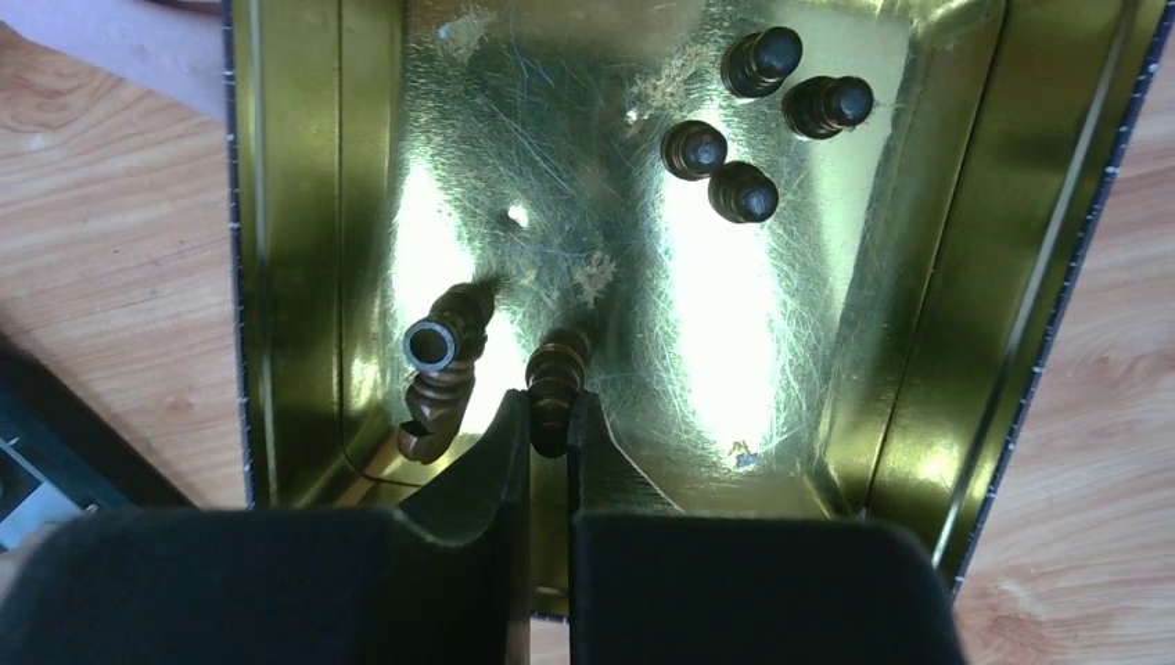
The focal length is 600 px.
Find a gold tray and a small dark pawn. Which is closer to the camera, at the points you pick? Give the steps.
Gold tray: pixel (822, 338), depth: about 17.4 cm
Small dark pawn: pixel (765, 54), depth: about 12.8 cm
Compare the depths: 12.8 < 17.4
Closer to the camera: small dark pawn
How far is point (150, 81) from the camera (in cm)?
15.4
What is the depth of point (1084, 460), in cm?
18.3
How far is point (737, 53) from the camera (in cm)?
14.5
